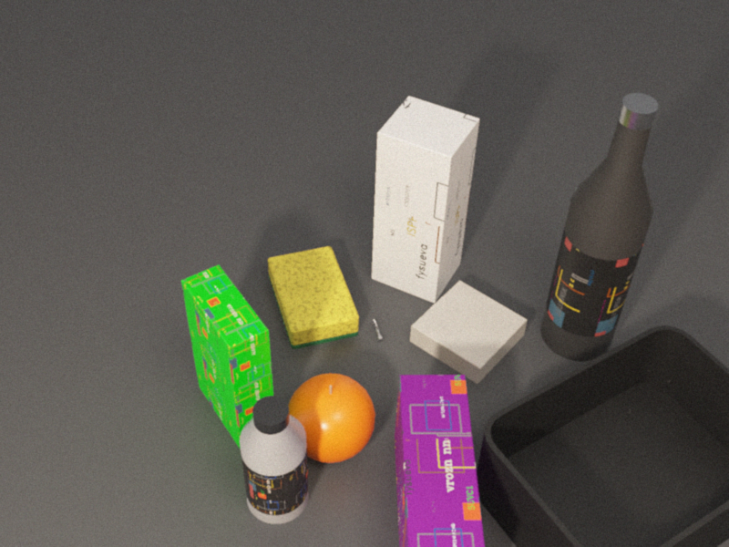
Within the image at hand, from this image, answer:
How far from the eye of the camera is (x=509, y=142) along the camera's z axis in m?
1.254

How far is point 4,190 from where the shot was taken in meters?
1.165

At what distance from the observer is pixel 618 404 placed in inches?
37.72

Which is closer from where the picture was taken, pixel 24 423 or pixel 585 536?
pixel 585 536

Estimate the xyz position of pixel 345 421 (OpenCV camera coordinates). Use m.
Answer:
(-0.017, 0.133, 0.858)

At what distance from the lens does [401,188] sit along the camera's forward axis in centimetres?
96.1

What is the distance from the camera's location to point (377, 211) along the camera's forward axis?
39.35 inches

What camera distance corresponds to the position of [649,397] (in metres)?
0.965

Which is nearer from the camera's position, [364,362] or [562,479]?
[562,479]

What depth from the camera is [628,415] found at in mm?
949

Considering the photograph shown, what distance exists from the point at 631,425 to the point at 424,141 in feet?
1.133

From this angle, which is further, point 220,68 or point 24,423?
point 220,68

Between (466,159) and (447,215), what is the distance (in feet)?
0.193

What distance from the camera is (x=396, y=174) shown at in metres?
0.952

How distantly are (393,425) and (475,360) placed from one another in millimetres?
107

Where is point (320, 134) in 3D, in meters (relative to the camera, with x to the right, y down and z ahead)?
(-0.058, -0.183, 1.257)

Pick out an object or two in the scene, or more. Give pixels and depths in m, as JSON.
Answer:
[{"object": "bottle", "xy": [601, 242], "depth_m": 0.878}, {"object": "box", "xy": [467, 331], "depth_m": 0.990}]

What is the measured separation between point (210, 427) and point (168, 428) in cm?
4.1
